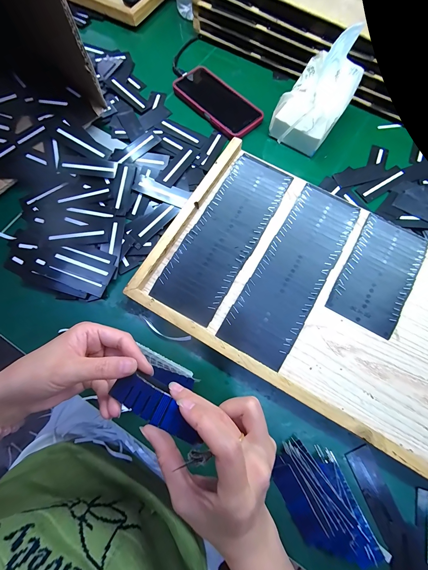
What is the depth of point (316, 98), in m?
0.329
